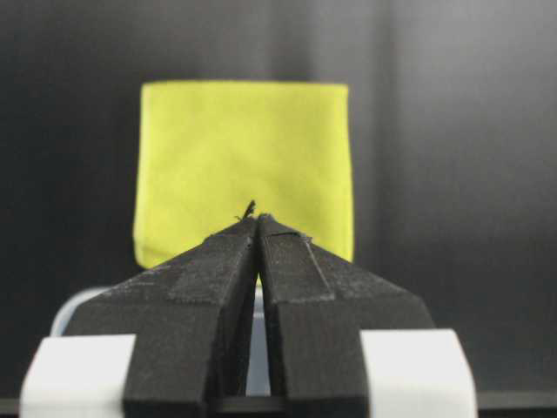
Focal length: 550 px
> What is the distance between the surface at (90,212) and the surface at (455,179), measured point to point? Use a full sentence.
Between the surface at (90,212) and the surface at (455,179), the distance is 26.3 cm.
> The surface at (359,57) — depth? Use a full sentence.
From where the picture was taken, the surface at (359,57) is about 40.4 cm away.
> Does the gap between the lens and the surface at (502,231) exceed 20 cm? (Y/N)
Y
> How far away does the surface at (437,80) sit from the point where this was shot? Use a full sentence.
From the lens, the surface at (437,80) is about 40.5 cm away.
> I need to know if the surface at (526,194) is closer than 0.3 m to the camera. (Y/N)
N
